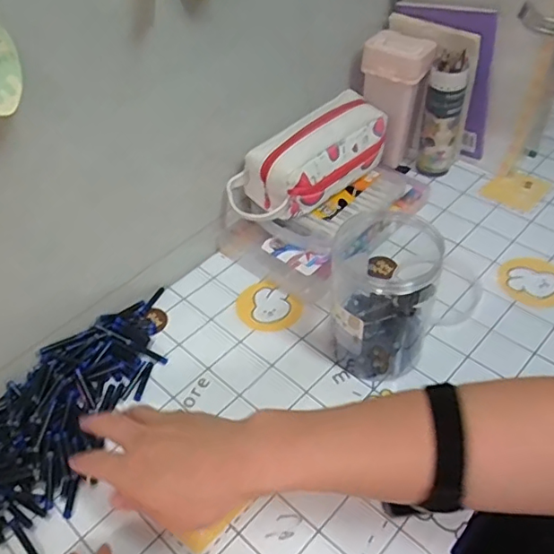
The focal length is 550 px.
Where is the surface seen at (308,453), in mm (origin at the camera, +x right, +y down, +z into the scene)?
(21, 115, 362)

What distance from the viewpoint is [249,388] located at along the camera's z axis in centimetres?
57.7

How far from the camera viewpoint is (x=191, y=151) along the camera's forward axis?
63.8cm

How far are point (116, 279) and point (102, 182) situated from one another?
11.8 centimetres

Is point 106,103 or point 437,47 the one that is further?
point 437,47

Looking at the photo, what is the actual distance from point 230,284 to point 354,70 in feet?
1.145

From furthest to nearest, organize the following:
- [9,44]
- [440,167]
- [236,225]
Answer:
[440,167], [236,225], [9,44]

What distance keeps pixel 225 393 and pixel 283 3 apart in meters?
0.450

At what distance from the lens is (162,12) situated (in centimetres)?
50.8

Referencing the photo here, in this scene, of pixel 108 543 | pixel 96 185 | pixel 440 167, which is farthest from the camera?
pixel 440 167

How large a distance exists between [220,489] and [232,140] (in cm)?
43.1

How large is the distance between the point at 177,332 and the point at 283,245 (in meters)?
0.171

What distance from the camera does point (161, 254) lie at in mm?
670

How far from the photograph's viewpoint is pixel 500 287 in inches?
26.47

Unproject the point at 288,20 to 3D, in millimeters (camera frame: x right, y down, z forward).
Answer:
(13, -309, 665)

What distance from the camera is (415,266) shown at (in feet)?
2.271

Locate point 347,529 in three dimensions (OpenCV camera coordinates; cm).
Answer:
(6.0, 21.7, 47.6)

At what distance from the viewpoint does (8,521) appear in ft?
1.592

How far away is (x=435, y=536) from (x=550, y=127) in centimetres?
69.8

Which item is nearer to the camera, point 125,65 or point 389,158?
point 125,65

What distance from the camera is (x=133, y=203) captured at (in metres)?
0.631

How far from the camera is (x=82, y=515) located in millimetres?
492

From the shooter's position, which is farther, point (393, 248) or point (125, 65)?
point (393, 248)
